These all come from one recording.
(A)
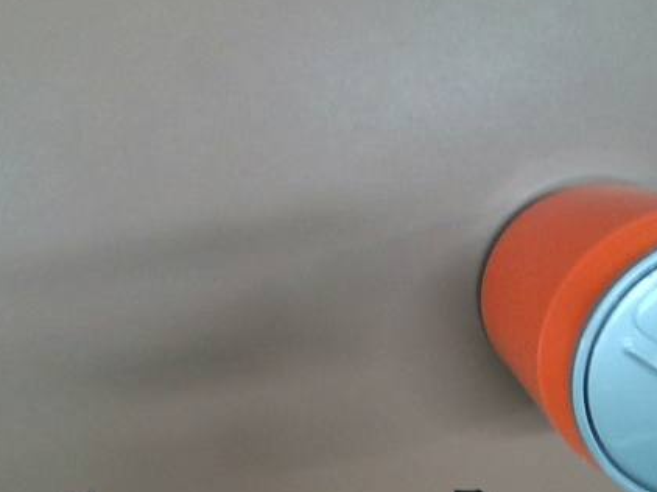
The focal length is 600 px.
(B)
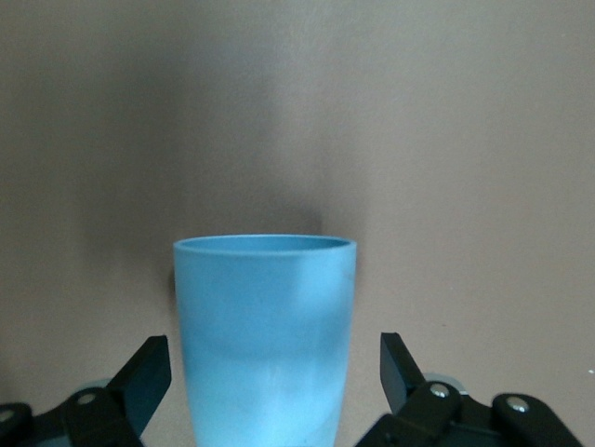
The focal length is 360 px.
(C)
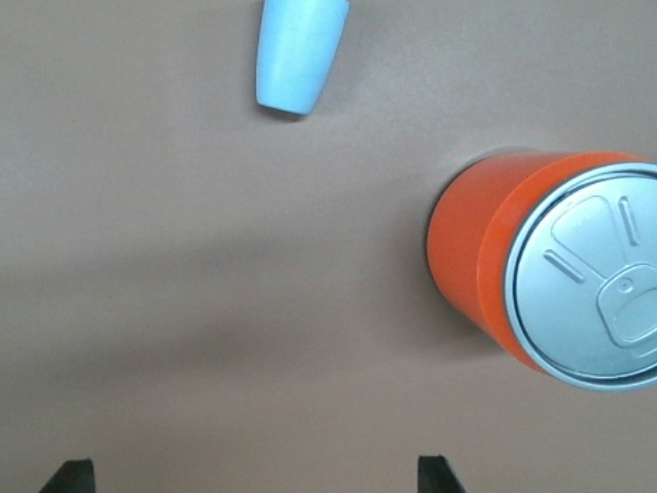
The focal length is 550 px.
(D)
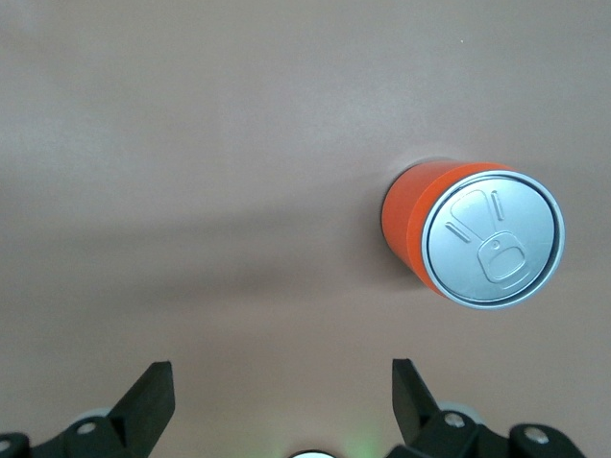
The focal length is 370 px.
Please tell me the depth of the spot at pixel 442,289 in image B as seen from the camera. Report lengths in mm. I'd say 214 millimetres.
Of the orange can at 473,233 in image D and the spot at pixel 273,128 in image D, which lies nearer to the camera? That's the orange can at 473,233 in image D.
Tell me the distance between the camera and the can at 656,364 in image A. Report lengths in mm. Close to 321 millimetres.
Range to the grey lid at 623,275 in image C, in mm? Estimated at 395 millimetres.
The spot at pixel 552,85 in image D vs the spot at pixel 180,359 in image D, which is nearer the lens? Looks like the spot at pixel 552,85 in image D.
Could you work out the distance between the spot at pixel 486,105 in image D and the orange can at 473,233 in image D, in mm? roughly 282 millimetres
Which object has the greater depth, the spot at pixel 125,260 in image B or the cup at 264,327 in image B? The spot at pixel 125,260 in image B lies farther out.
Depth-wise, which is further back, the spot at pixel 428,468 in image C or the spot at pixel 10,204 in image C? The spot at pixel 10,204 in image C sits farther back.
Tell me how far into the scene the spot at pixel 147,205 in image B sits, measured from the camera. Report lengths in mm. Roughly 198 millimetres from the viewpoint.
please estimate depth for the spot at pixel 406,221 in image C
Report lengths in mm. Somewhere near 590 millimetres.
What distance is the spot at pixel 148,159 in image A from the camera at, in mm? 521 millimetres, roughly.
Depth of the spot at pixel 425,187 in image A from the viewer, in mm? About 514 millimetres from the camera.
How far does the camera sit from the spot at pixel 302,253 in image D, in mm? Somewhere near 644 millimetres.
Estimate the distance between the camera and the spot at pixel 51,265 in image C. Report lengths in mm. Roughly 576 millimetres from the viewpoint.
